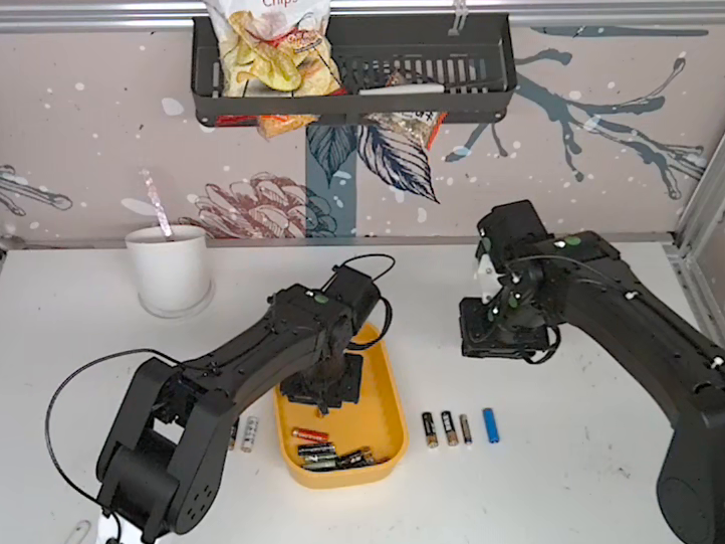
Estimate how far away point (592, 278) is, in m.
0.657
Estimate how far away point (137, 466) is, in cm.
60.5
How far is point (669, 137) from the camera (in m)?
1.164
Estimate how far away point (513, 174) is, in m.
1.214
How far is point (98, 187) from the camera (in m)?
1.165
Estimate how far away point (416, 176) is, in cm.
121.7
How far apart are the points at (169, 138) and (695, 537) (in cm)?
87.9
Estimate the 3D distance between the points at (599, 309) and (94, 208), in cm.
87.1
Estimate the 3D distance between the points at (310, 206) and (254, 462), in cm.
46.5
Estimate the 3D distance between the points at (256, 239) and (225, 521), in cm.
52.4
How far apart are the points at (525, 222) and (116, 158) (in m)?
0.679
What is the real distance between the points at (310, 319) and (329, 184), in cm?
51.0
